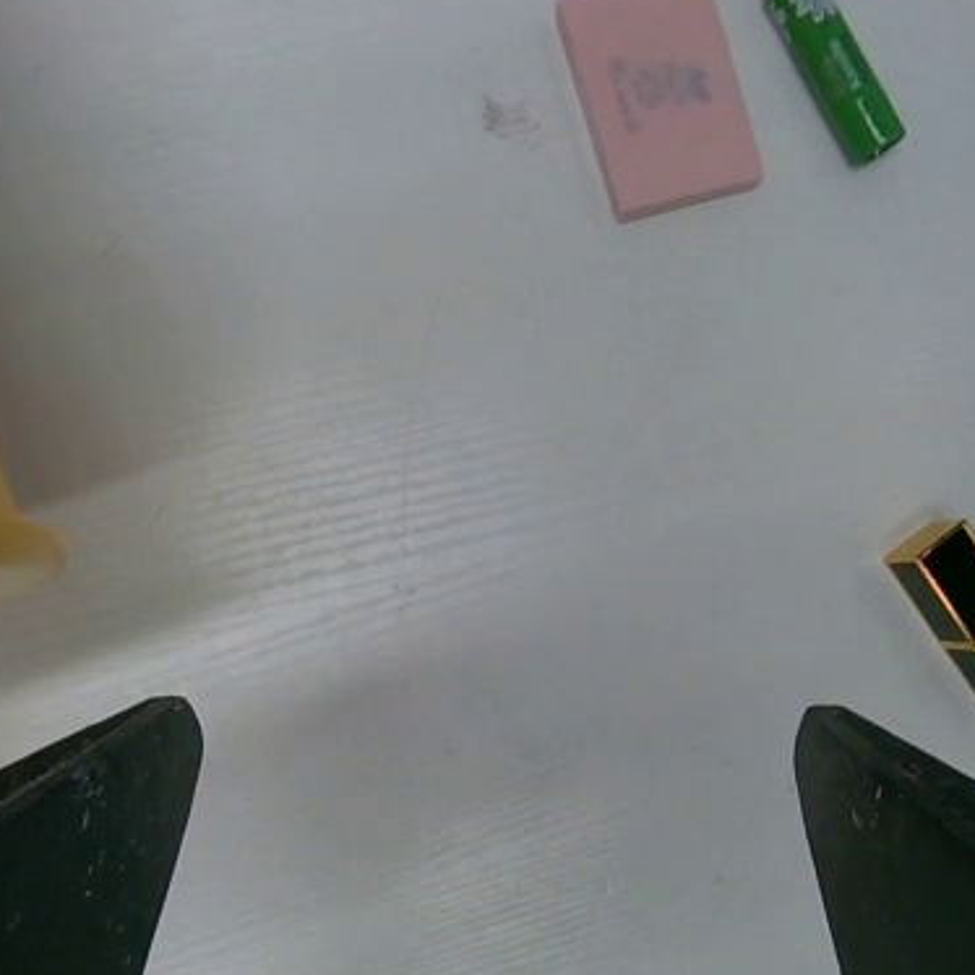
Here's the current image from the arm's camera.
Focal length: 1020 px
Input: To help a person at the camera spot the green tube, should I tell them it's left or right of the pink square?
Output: right
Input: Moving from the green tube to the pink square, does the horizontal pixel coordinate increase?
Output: no
